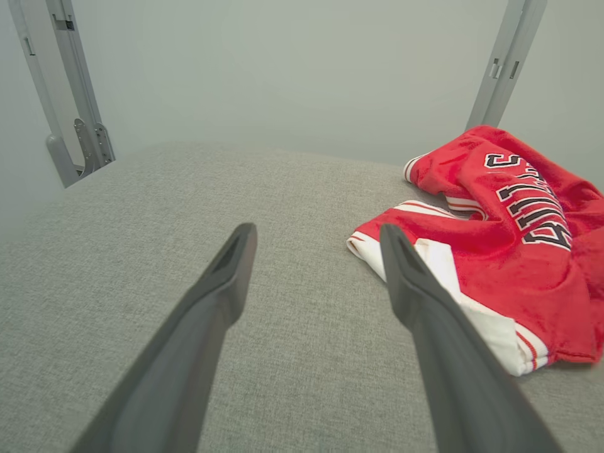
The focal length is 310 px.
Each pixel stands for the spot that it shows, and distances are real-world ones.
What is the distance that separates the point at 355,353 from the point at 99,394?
156 millimetres

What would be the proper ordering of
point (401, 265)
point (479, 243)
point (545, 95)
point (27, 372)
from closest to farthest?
point (401, 265), point (27, 372), point (479, 243), point (545, 95)

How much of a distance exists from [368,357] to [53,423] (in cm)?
18.5

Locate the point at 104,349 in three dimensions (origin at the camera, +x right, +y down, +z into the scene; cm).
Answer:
(-12.7, 7.9, 19.9)

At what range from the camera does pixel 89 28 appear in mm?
717

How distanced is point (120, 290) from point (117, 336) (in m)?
0.040

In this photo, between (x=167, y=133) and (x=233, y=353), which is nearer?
(x=233, y=353)

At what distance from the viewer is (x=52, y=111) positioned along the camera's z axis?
2.386ft

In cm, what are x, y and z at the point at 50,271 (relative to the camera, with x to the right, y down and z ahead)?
(-20.4, 3.6, 24.8)

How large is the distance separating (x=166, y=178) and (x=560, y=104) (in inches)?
31.43

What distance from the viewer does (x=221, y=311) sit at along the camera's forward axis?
0.079 m

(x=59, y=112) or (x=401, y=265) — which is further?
(x=59, y=112)

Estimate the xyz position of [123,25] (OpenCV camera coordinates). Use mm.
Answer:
(-421, -475, 700)

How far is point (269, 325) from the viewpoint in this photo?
0.216 m

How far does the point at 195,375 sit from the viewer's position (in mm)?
66

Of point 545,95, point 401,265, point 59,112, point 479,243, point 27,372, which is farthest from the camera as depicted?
point 59,112

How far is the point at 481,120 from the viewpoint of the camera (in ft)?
2.218

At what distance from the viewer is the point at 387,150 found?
75.7 cm

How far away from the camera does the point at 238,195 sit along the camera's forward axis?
1.131ft

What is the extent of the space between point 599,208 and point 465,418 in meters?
0.344

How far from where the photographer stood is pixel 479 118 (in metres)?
0.676

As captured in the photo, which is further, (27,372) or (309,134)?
(309,134)

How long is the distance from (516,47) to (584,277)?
60.0 cm
